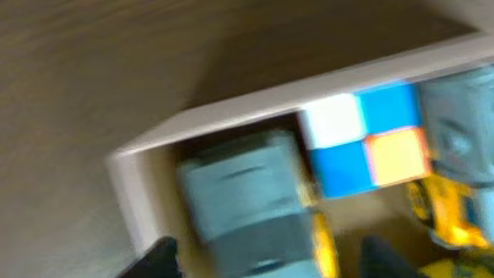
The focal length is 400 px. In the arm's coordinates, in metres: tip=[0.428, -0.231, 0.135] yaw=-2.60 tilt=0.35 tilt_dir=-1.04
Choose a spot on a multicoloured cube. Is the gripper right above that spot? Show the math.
Multicoloured cube: pixel (365, 142)
Where the gripper would land: (270, 175)
Gap right in the picture: about 0.044 m
Gap up in the picture: about 0.013 m
Picture right, in the arm's axes = (cos(yaw), sin(yaw)) = (cos(-2.60), sin(-2.60)) = (-0.857, -0.516)
Picture up, in the arm's axes = (-sin(yaw), cos(yaw)) = (0.516, -0.857)
Move = gap right * picture right + gap up * picture up = 0.044 * (-0.857, -0.516) + 0.013 * (0.516, -0.857) = (-0.031, -0.034) m
Goal = tip + move = (0.428, -0.231) + (-0.031, -0.034) = (0.397, -0.265) m
Distance to move = sqrt((-0.031)^2 + (-0.034)^2) = 0.046 m
Lined up (within 0.02 m)? 0.046 >= 0.02, so no
